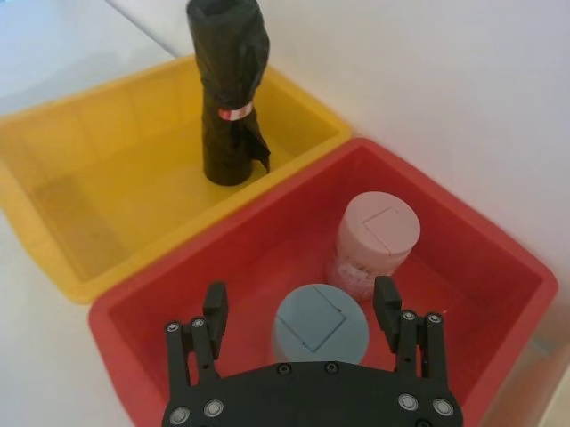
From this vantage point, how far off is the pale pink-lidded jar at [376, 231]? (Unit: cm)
21.9 cm
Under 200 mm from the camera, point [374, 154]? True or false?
false
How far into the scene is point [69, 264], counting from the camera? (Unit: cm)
20.1 cm
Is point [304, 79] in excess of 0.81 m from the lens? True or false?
false
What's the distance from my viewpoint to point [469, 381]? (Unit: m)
0.192 m
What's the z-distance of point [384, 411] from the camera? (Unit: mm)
99 mm
